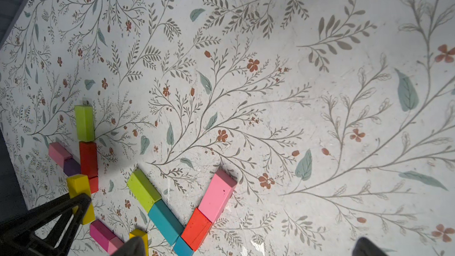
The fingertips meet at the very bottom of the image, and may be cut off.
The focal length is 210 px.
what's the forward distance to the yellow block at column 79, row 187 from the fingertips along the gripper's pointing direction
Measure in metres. Approx. 0.148 metres.
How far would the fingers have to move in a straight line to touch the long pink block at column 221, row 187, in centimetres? Approx. 17.3 centimetres.
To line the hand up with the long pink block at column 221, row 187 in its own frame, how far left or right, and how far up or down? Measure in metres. Left by 0.038 metres / down by 0.092 metres.
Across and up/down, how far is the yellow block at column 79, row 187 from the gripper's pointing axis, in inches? Left by 8.8 inches / down by 3.9 inches.
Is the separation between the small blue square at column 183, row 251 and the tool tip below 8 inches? No.
